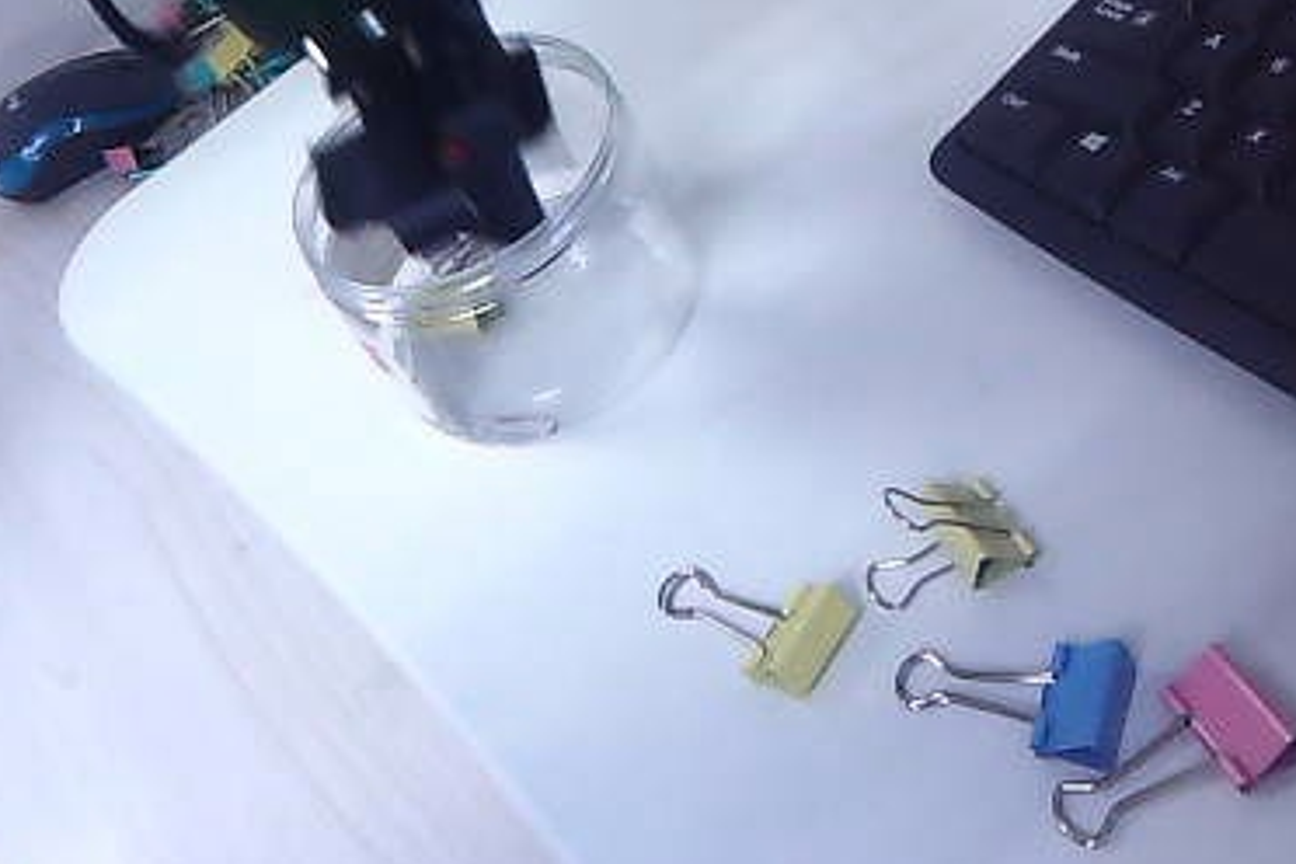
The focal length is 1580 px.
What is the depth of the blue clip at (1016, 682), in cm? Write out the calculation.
True size ~ 4.8 cm
Edges: (912, 656), (1128, 710)
Size in pixels = sqrt((1128 - 912)**2 + (710 - 656)**2) = 223 px
Depth = focal length * true size / size in pixels = 1580 * 4.8 / 223 = 34.0 cm
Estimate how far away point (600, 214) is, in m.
0.413
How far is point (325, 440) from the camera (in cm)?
48.8
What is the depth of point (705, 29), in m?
0.533
